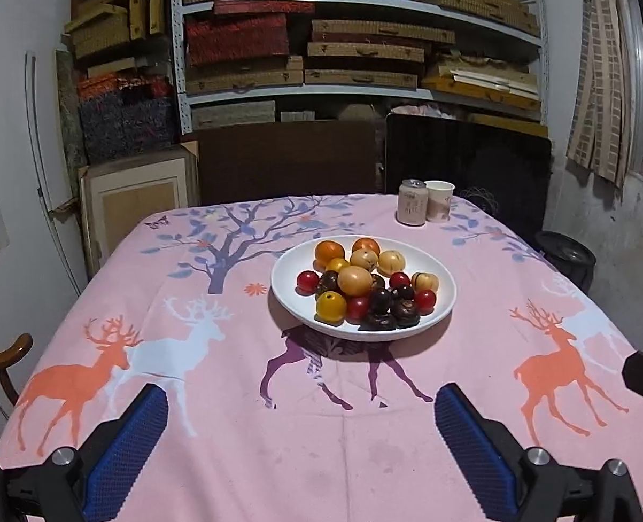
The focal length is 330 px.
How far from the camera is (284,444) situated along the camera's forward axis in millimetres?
260

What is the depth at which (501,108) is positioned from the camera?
1433 millimetres

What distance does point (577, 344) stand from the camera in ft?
1.18

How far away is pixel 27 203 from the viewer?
999 mm

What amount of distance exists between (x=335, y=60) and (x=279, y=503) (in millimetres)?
1589

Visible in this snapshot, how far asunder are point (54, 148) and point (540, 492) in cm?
184.1

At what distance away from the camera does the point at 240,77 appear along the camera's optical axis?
1292 millimetres

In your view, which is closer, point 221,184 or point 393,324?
point 393,324

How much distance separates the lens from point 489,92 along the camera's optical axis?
1.35 meters

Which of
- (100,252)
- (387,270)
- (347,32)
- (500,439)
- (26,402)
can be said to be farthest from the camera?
(100,252)

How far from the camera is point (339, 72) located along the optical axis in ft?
4.37

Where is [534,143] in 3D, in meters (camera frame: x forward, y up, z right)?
(1.425, 0.660, 1.148)

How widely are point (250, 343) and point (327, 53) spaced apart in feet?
4.52

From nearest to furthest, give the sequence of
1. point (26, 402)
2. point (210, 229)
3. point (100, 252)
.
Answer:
point (26, 402) < point (210, 229) < point (100, 252)

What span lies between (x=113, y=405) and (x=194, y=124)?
1.45m

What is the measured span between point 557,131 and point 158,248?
198.6 centimetres

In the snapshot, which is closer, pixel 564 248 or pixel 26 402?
pixel 26 402

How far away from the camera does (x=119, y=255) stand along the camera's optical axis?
1.885 ft

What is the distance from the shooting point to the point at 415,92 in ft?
4.63

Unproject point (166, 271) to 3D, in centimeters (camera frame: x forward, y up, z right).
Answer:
(52.1, -1.4, -26.6)

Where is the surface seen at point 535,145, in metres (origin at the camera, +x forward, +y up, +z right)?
(1.428, 0.657, 1.158)

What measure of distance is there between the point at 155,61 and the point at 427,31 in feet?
5.14

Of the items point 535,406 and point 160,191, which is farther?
point 160,191
